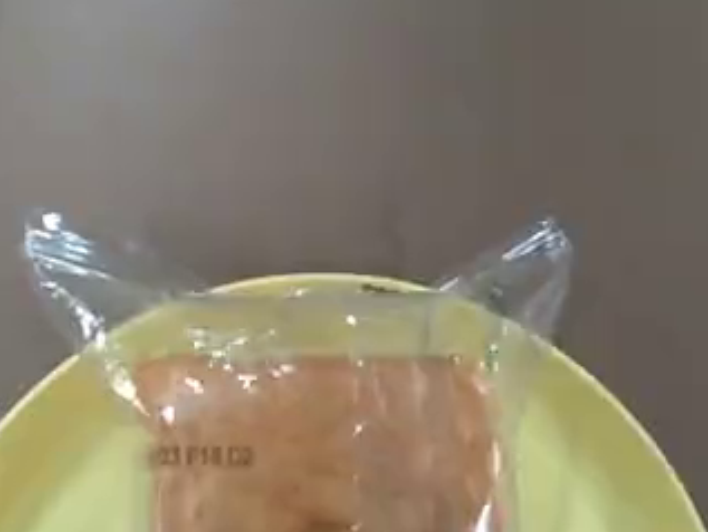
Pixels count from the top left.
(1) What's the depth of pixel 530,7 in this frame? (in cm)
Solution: 25.1 centimeters
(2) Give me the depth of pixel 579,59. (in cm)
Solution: 24.7 centimeters
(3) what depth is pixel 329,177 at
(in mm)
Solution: 235 millimeters
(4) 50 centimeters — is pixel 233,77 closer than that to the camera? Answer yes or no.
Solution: yes
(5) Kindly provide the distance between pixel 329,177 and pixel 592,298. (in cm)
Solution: 7.7 centimeters
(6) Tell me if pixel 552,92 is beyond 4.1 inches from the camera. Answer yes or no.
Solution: yes
